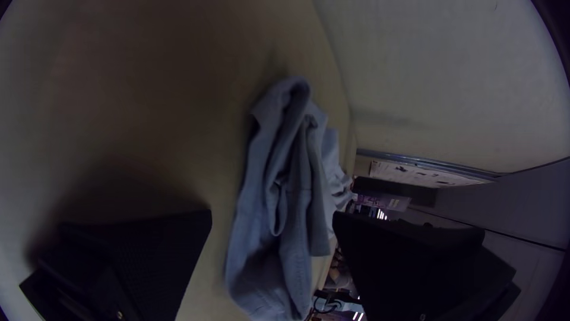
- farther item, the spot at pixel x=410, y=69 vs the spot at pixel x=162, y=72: The spot at pixel x=410, y=69.
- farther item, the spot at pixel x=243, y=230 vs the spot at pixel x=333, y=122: The spot at pixel x=333, y=122.
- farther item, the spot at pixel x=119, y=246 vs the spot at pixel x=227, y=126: The spot at pixel x=227, y=126.
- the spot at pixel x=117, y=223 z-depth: 61 mm.
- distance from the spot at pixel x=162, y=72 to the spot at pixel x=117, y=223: 64 mm.
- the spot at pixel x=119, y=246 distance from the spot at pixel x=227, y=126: 89 mm.
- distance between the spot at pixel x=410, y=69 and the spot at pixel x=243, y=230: 408 mm.
